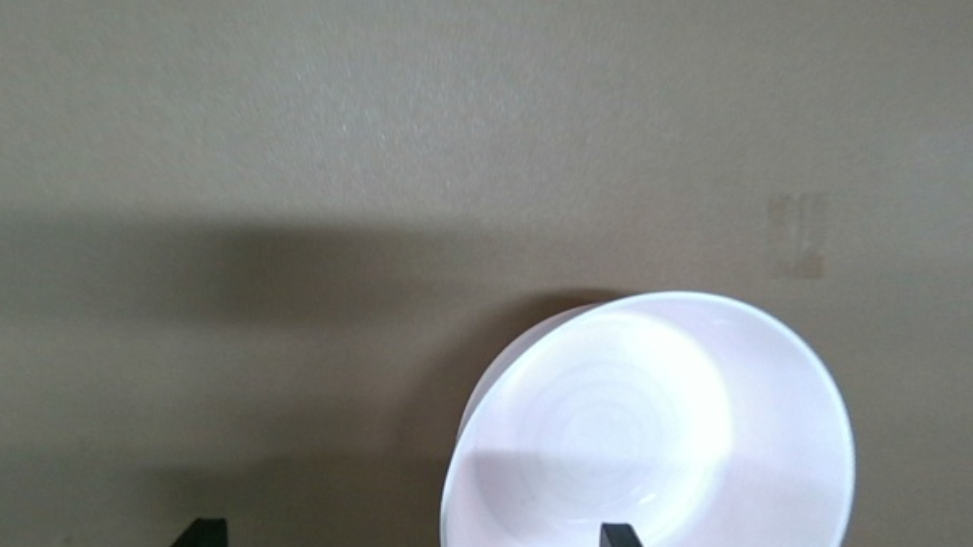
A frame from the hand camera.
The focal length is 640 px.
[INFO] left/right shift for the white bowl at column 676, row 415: 86 mm right
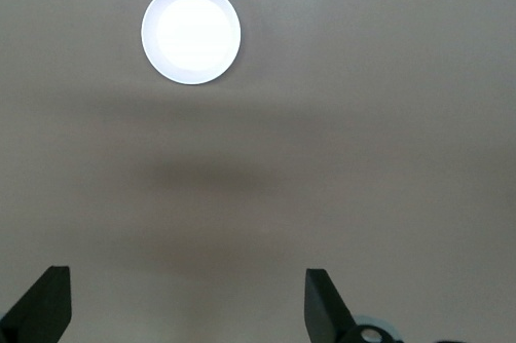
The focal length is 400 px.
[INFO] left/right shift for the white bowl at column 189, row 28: 23 mm left
